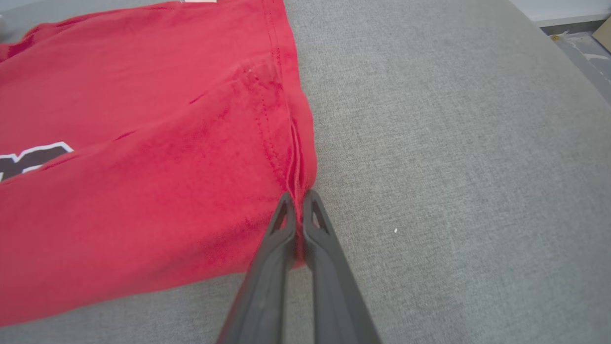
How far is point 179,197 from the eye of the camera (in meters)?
0.135

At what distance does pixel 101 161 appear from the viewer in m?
0.140

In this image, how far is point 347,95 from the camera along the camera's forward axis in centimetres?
17.0

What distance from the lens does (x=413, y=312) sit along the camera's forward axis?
116 millimetres

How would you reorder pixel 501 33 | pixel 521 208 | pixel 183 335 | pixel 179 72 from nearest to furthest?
pixel 183 335 < pixel 521 208 < pixel 179 72 < pixel 501 33

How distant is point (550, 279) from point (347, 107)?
0.154 metres

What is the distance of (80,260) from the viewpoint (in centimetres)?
11.4

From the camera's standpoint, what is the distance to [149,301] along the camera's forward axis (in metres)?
0.120

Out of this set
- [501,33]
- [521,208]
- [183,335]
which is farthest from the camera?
[501,33]

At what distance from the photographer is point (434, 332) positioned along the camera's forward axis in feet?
0.369

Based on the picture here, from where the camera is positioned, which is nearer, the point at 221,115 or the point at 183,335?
the point at 183,335

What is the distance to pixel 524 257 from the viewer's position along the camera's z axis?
0.414ft

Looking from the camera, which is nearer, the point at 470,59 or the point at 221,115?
the point at 221,115

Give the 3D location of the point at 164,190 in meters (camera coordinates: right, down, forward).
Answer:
(-0.079, 0.010, 0.136)

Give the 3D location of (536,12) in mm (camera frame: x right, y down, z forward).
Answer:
(647, -449, 667)

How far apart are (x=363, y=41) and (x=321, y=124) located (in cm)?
8.8

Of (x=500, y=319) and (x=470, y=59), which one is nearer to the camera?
(x=500, y=319)

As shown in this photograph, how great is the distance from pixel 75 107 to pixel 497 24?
34.7 centimetres

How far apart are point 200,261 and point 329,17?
210 millimetres

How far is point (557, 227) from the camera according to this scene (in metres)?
0.133

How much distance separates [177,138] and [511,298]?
209 mm

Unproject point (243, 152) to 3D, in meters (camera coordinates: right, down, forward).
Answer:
(-0.037, -0.011, 0.148)
